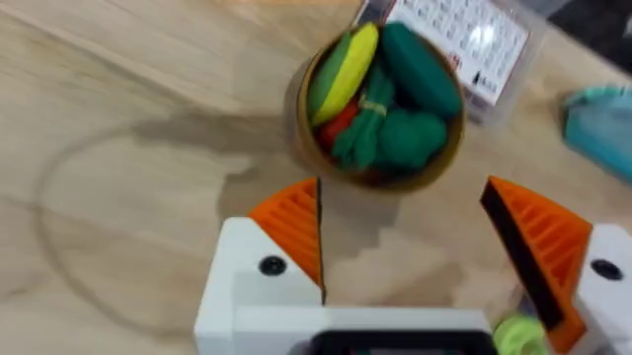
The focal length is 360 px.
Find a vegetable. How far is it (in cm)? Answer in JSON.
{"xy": [420, 68], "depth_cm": 27.4}
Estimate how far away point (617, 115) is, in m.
0.417
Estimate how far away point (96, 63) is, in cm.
30.9
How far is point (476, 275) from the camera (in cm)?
41.4
